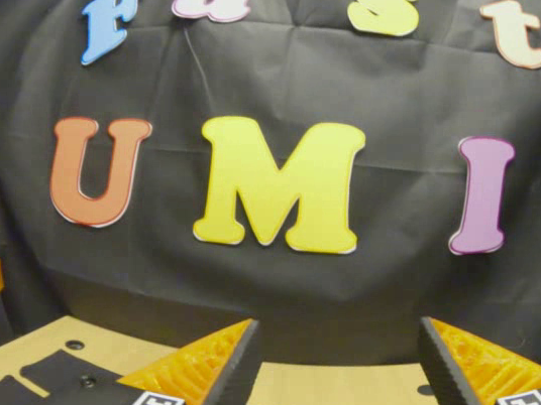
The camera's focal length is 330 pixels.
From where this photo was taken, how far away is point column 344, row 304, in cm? 75.9 cm
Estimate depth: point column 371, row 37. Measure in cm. 79.8 cm
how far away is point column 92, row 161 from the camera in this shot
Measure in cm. 79.8 cm
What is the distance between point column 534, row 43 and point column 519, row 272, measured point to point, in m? 0.951 m
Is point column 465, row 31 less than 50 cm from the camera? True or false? false
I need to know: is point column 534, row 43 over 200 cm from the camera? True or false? false
